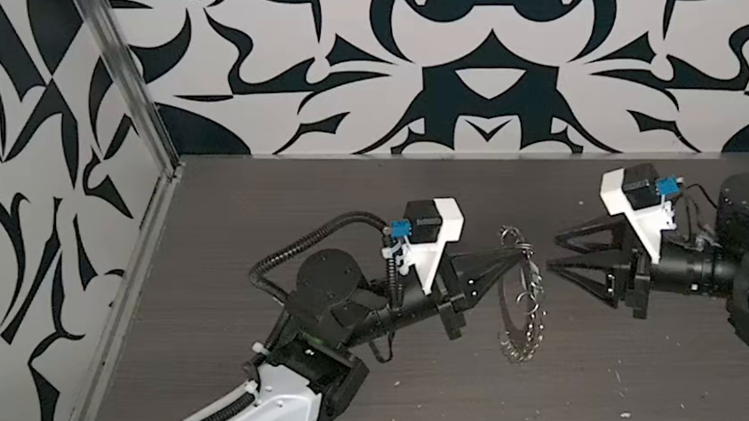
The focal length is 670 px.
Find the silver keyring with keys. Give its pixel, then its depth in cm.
(556, 361), 97.3 cm
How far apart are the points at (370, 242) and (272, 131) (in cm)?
70.5
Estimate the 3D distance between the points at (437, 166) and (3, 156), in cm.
67.4
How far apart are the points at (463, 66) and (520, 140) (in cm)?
20.1
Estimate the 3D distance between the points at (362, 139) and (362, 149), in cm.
2.9
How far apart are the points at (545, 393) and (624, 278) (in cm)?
37.0
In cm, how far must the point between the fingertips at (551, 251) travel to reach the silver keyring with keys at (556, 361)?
33.4
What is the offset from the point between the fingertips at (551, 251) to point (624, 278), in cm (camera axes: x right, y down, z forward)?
6.0, 2.3, -5.9
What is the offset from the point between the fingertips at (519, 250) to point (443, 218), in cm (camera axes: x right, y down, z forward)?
-7.5, -3.2, -8.9
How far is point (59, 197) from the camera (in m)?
0.954
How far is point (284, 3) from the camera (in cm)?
102.4
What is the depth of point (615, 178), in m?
0.609
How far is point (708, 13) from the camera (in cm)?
105.3
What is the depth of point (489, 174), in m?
1.243
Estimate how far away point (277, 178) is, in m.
1.248
